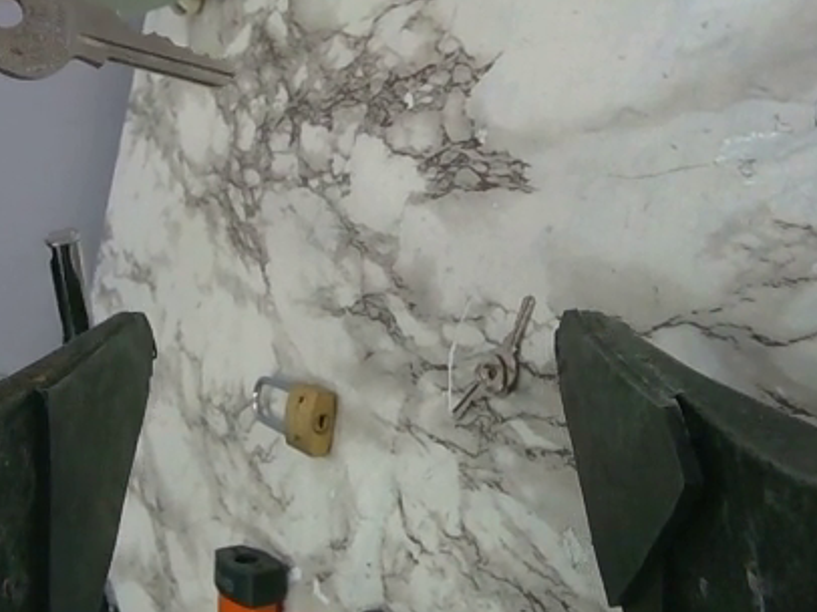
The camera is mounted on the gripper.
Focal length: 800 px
Input: With respect to the camera, is the silver key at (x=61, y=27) moved farther or closer when it's brought to the small brass padlock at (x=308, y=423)?
Output: farther
Input: Name the horizontal side of the gripper, as seen in the picture, where the small brass padlock is.
Output: left
Input: The small brass padlock is fixed in place; which horizontal direction should the silver key be shifted to reach it?
Output: right
Input: On screen, relative to the silver key, is the small brass padlock up or down?
Output: down
